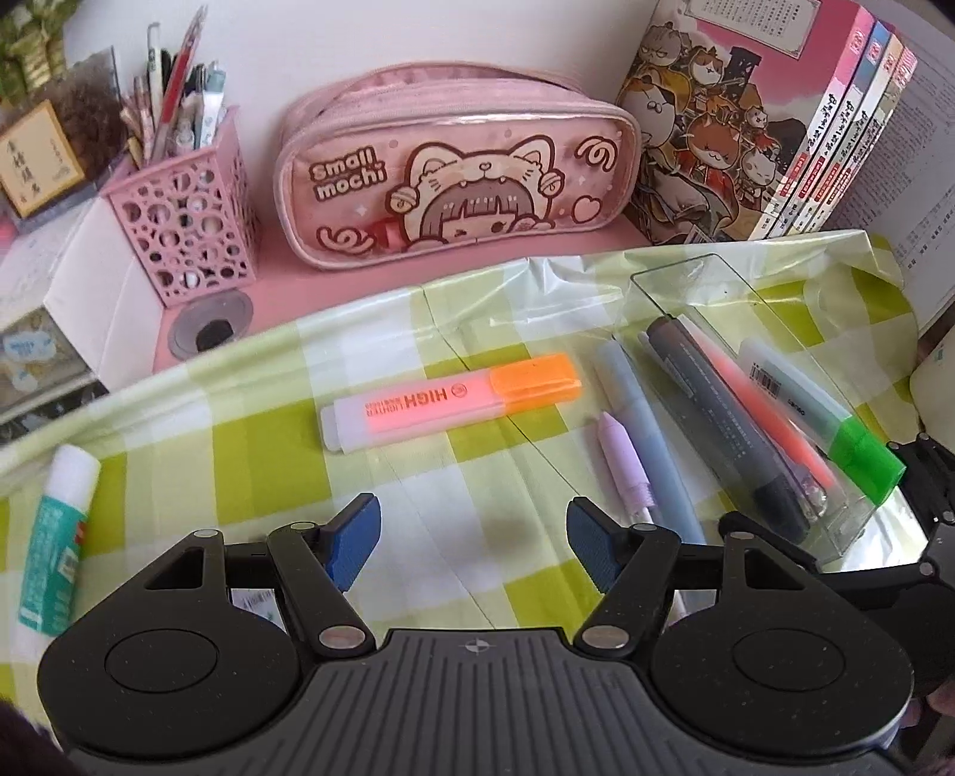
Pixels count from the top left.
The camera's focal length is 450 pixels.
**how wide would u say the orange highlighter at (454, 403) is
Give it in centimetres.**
2.3 cm.

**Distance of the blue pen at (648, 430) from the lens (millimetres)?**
192 mm.

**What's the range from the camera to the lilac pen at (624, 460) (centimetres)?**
18.5 cm.

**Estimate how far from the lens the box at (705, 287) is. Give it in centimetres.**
24.0 cm.

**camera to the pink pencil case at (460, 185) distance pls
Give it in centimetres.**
22.3 cm.

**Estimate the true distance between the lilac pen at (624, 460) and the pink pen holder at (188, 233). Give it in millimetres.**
262 mm.

